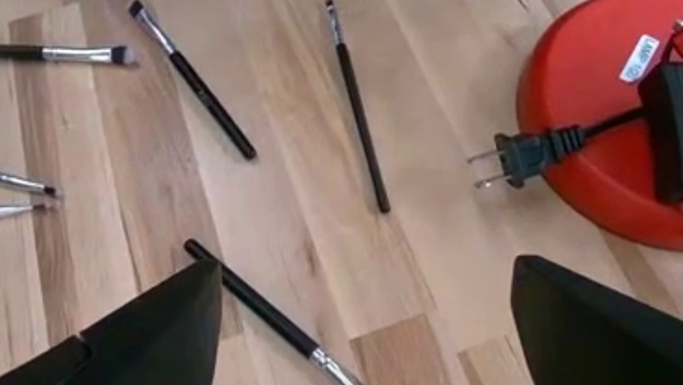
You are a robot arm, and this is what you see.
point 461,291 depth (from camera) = 29 centimetres
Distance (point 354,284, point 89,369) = 23 centimetres
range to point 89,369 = 6 centimetres
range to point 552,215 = 30 centimetres
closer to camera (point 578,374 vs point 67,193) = point 578,374
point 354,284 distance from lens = 29 centimetres
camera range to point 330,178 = 31 centimetres
